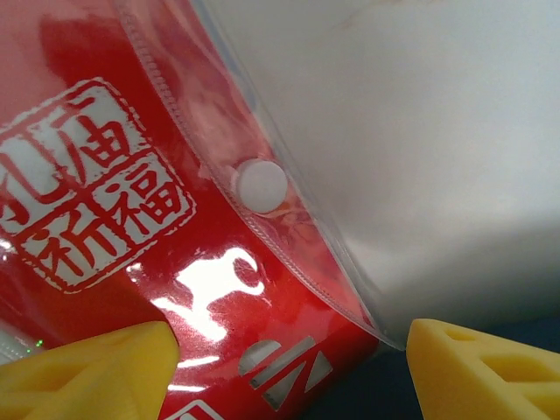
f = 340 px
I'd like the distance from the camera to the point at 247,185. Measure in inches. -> 3.5in
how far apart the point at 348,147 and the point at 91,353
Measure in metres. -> 0.079m
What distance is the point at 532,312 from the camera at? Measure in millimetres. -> 154mm
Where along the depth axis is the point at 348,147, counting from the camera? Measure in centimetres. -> 9.5cm
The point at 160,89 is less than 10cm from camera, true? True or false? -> true
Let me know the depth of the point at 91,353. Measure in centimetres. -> 7.3cm
